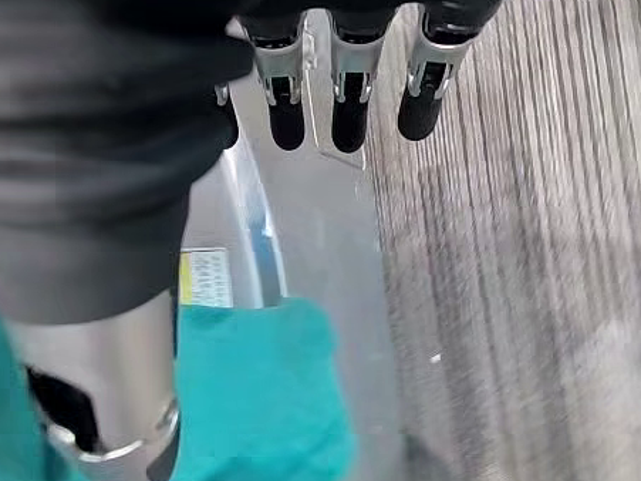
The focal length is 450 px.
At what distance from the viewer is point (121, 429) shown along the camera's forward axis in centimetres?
7.1

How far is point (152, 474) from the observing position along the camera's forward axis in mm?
81

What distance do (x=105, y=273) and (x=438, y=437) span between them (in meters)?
0.392

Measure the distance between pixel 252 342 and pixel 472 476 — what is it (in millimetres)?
306

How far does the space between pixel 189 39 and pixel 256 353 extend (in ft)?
0.427

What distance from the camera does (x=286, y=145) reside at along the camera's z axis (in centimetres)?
17.1

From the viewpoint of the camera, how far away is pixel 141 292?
0.060 metres

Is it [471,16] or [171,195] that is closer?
[171,195]

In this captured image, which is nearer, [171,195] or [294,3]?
[171,195]

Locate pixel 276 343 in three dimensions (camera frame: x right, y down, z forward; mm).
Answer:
(-17, 39, 169)

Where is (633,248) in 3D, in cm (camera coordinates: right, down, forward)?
(21.7, 0.6, 31.9)

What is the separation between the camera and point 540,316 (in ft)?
1.139

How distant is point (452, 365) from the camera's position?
1.244 ft

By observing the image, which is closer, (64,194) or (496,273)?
(64,194)

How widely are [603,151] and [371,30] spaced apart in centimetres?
27.2

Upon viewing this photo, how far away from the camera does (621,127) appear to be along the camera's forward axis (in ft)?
1.050

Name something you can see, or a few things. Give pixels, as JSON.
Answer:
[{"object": "teal cloth", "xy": [265, 457]}]

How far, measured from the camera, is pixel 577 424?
1.110ft
